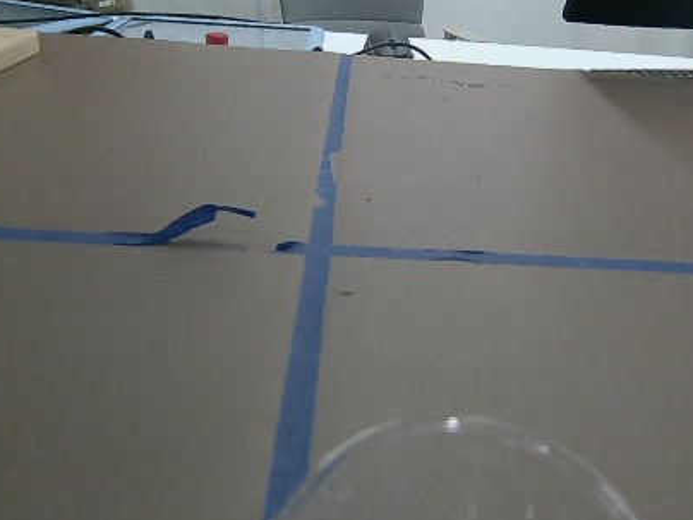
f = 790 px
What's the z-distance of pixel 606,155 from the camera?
0.474 m
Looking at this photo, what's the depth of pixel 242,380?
0.248 m
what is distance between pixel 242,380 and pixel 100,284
0.082 m
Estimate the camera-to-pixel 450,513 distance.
0.199 m
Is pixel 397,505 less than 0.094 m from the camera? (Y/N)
N
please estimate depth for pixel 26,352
0.257 m
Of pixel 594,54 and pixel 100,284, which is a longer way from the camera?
pixel 594,54
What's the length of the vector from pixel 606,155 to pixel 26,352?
0.349 m
